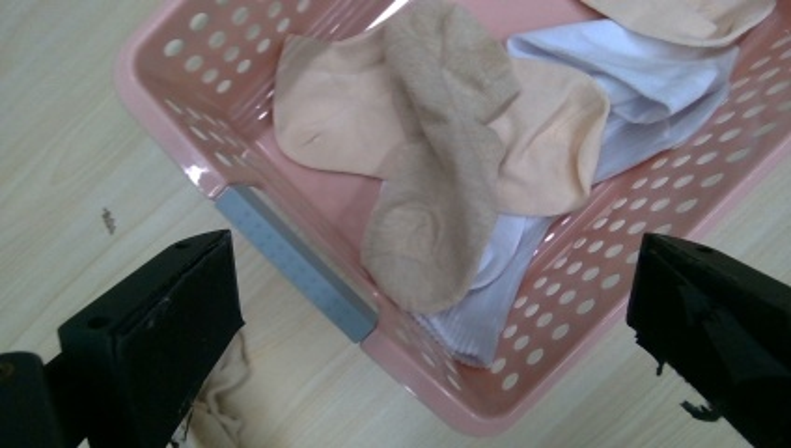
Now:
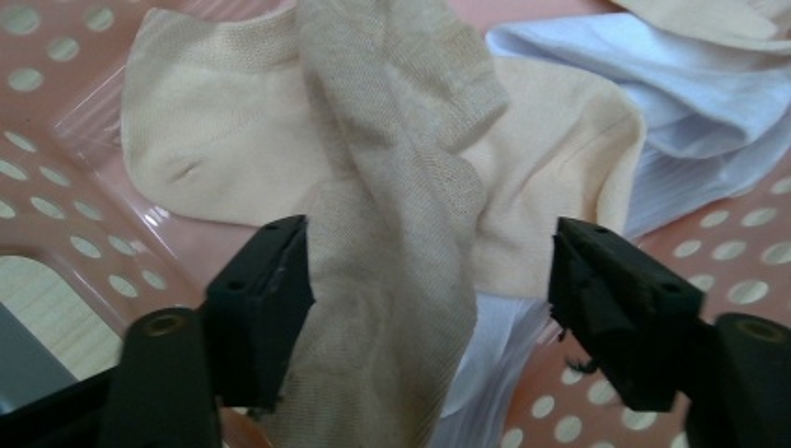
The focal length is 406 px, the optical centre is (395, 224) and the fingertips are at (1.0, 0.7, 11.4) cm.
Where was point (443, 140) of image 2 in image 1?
[478, 117]
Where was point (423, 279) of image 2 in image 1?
[467, 198]
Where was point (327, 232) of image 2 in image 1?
[407, 175]
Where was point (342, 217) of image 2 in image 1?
[415, 166]
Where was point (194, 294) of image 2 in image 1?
[321, 216]
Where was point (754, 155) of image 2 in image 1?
[690, 120]
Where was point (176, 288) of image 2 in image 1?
[311, 212]
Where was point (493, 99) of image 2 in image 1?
[510, 89]
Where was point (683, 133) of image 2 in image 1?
[637, 106]
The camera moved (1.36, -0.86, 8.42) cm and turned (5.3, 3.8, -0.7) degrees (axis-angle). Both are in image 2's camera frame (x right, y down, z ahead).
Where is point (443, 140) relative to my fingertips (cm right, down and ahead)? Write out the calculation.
Match in image 1: (478, 117)
Lens distortion: small
With the camera's turn undone = (478, 117) rotated by (-5.3, -3.8, 0.7) degrees = (450, 158)
Shift in y = 158 − 140 = 18 px
Pixels from centre = 158 − 224 = -66 px
Depth = (focal length × move down − pixels from centre × move ahead) ÷ shift = (406 × (-0.86) − (-66) × 8.42) ÷ 18 = (-349.16 − (-555.72)) ÷ 18 = 206.56 ÷ 18 = 11.5 cm
Right of the camera = (x − centre x) × depth ÷ focal length = (443 − 395) × 11.5 ÷ 406 = 1.4 cm
Down from the camera = (y − centre y) × depth ÷ focal length = (140 − 224) × 11.5 ÷ 406 = -2.4 cm
From the fingertips = (right, down, depth) − fingertips = (1.4, -2.4, 11.5) − (1.0, 0.7, 11.4) = (0.4, -3.1, 0.1) cm
Between the fingers? no
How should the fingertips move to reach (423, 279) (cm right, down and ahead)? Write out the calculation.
Match in image 1: (467, 198)
Lens distortion: small
With the camera's turn undone = (467, 198) rotated by (-5.3, -3.8, 0.7) degrees = (439, 236)
Shift in y = 236 − 279 = -43 px
Pixels from centre = 236 − 224 = 12 px
Depth = (focal length × move down − pixels from centre × move ahead) ÷ shift = (406 × (-0.86) − 12 × 8.42) ÷ (-43) = (-349.16 − 101.04) ÷ (-43) = -450.2 ÷ (-43) = 10.5 cm
Right of the camera = (x − centre x) × depth ÷ focal length = (423 − 395) × 10.5 ÷ 406 = 0.7 cm
Down from the camera = (y − centre y) × depth ÷ focal length = (279 − 224) × 10.5 ÷ 406 = 1.4 cm
From the fingertips = (right, down, depth) − fingertips = (0.7, 1.4, 10.5) − (1.0, 0.7, 11.4) = (-0.3, 0.7, -0.9) cm
Between the fingers? yes
